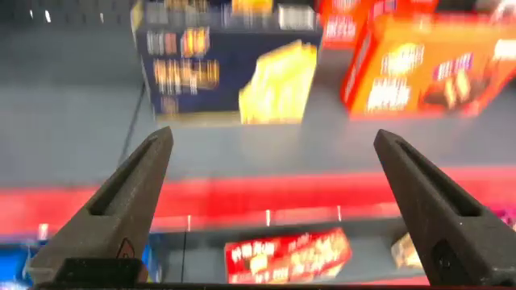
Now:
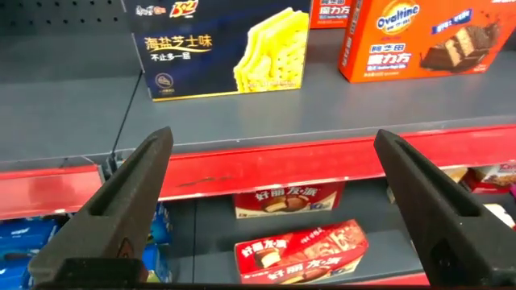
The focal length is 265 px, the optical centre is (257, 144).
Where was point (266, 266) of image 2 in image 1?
[254, 268]
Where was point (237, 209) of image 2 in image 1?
hidden
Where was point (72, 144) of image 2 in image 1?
[76, 164]
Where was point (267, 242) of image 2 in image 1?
[256, 245]
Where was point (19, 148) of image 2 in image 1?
[23, 166]
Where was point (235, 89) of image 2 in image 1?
[239, 112]
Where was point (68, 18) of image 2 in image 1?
[70, 13]
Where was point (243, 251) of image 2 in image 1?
[233, 252]
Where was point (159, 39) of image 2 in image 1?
[167, 64]
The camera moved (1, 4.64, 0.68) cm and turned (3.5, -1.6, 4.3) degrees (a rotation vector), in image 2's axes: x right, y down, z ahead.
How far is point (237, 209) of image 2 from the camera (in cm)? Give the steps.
Same point in image 1: hidden, so can't triangulate
Depth by eye ≈ 65.5 cm
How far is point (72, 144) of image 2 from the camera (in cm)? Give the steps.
Same point in image 1: (76, 164)
Lens distortion: small
Without the rotation = (76, 164) rotated by (-3.5, 1.6, -4.3) degrees = (88, 193)
Shift in y = 193 - 144 = 49 px
Pixels from centre = 193 - 144 = 49 px
Depth = (focal length * move down - pixels from centre * move ahead) / shift = (265 * 4.64 - 49 * 0.68) / 49 = (1229.6 - 33.32) / 49 = 1196.28 / 49 = 24.4 cm
